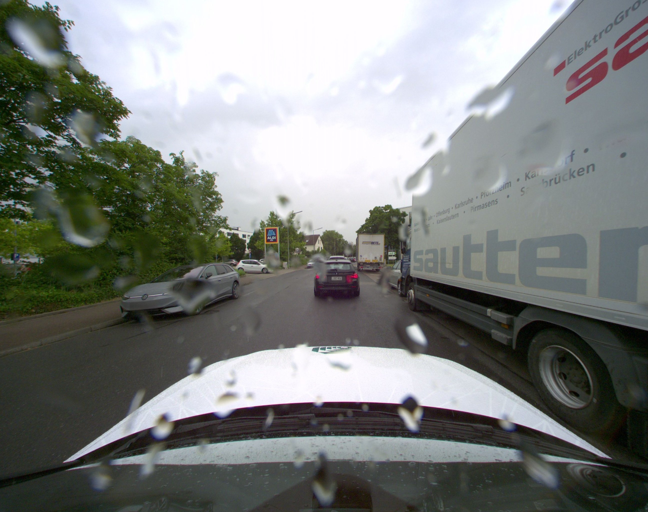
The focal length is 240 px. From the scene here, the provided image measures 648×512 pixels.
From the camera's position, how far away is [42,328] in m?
5.80

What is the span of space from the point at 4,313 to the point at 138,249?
4.60 metres

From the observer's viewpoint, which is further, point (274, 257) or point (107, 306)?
point (274, 257)

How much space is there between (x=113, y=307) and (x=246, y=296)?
438 centimetres

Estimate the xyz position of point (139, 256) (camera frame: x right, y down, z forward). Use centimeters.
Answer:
(-839, 7, 1075)

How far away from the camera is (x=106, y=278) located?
9128mm

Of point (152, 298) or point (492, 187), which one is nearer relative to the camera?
point (492, 187)

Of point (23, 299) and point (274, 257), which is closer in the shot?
point (23, 299)

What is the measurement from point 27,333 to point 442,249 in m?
9.13

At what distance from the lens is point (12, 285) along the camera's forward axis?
7.64 m

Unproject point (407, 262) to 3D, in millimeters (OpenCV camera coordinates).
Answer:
(2441, 236, 7495)

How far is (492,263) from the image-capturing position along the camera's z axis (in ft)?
10.3

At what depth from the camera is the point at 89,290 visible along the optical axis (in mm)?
8560

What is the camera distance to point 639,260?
5.32ft

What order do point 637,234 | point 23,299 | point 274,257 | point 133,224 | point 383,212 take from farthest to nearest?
point 383,212 → point 274,257 → point 133,224 → point 23,299 → point 637,234

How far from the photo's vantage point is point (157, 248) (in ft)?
38.7

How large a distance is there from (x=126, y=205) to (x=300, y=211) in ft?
86.8

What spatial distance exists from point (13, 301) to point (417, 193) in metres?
11.5

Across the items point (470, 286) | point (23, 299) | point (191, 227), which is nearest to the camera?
point (470, 286)

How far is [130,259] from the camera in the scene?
10176 millimetres

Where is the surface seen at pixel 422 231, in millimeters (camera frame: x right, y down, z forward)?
(2235, -543, 5778)

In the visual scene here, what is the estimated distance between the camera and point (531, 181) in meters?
2.54

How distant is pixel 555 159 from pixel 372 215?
53.0m
